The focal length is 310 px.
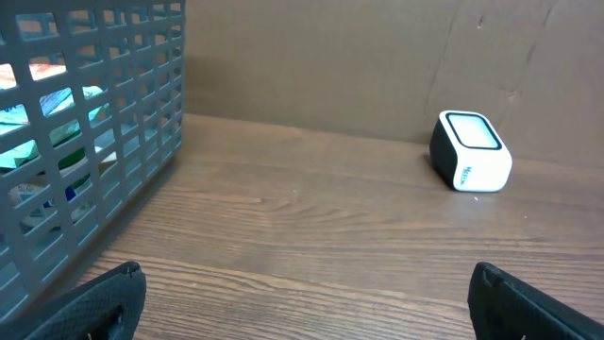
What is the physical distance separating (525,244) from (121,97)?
18.86 inches

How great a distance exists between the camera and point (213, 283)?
0.940 ft

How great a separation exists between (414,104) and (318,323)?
18.03 inches

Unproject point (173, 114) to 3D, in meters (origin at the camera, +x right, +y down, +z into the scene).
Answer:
(-0.165, -0.071, 0.388)

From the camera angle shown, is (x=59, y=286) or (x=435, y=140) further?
(x=435, y=140)

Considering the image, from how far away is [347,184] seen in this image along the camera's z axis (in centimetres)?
45.8

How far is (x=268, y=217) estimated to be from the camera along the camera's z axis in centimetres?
37.6

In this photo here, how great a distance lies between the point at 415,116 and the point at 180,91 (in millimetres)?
427

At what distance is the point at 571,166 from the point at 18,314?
81.9cm

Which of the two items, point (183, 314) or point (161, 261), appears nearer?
point (183, 314)

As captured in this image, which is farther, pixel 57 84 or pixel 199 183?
pixel 199 183

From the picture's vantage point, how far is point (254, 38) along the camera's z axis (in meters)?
0.56

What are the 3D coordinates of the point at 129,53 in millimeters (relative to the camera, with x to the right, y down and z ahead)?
(-152, -103, 266)

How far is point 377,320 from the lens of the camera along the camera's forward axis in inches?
10.63

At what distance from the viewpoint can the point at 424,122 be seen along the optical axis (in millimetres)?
599

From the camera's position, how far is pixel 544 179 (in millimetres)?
529

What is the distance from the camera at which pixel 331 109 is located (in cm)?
61.0
